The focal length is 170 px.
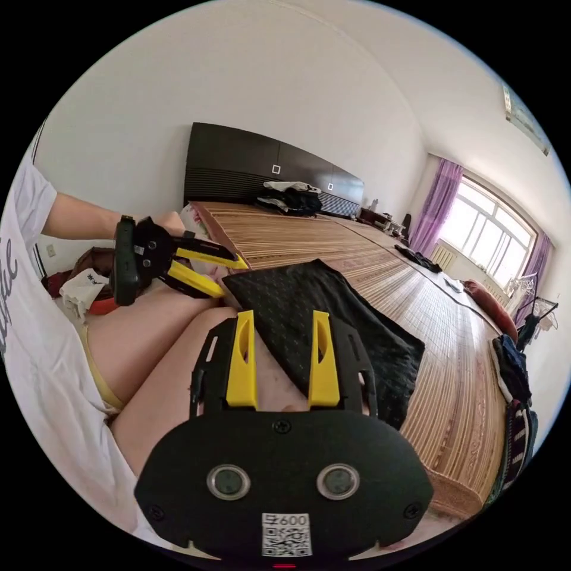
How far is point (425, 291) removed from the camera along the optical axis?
2.241 feet

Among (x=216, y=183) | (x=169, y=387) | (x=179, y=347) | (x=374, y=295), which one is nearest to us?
(x=169, y=387)

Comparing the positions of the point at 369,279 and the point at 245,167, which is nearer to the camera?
the point at 369,279

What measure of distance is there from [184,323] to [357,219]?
2.73 meters

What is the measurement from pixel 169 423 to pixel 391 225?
307.3cm

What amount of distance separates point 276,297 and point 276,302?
0.050ft

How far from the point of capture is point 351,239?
3.320ft

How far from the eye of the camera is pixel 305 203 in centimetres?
110.3

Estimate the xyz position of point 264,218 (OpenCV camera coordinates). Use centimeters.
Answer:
(-9.8, -41.6, 91.0)

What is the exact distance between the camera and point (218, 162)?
1.02m

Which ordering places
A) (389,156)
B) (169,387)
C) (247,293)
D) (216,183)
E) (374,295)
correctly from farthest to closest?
(389,156) > (216,183) > (374,295) > (247,293) > (169,387)

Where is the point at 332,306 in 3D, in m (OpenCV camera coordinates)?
(0.121, 0.038, 0.390)

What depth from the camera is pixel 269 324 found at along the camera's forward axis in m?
0.32

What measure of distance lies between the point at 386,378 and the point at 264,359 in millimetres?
235

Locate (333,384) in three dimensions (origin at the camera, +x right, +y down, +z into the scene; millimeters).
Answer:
(22, 40, 63)

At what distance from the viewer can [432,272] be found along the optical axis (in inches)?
42.84

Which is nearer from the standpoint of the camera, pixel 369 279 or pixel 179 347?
pixel 179 347

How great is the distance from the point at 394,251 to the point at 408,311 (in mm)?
867

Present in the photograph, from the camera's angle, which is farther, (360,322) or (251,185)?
(251,185)

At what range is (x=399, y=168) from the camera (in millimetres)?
2289

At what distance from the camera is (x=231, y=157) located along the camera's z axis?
41.29 inches

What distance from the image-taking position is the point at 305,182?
5.061ft

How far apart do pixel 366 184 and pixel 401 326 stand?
2655 mm
